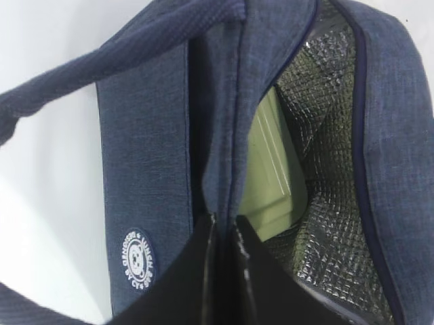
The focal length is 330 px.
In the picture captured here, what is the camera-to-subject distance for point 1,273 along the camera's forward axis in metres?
0.248

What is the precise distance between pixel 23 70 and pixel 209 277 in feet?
0.807

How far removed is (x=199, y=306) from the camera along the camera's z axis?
2.65 inches

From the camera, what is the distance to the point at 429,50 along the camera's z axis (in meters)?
0.508

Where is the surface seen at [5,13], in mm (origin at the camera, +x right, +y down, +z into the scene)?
(-163, -107, 259)

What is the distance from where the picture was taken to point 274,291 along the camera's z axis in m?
0.072

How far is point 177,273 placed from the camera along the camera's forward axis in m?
0.081

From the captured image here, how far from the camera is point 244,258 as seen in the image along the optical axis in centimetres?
8.7

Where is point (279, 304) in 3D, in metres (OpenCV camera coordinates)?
(0.012, 0.031, 0.067)

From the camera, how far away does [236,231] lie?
10.2 centimetres

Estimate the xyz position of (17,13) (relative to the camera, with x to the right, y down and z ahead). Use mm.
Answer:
(-155, -107, 262)

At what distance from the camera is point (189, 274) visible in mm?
80
